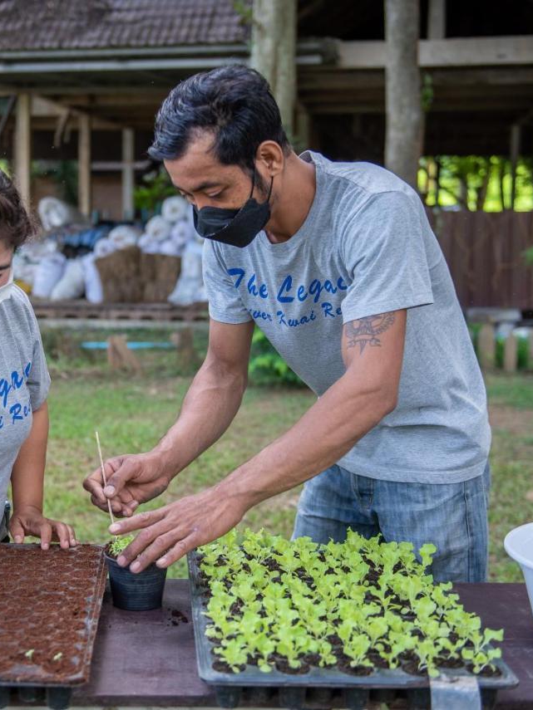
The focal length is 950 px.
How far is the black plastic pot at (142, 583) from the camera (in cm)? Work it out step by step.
Edge pixels: (108, 583), (165, 583)
True size ~ 13.2 cm
Apparent size = 165 - 108 = 57 px
Distance from the camera = focal length * true size / apparent size = 950 * 13.2 / 57 = 220.0 cm
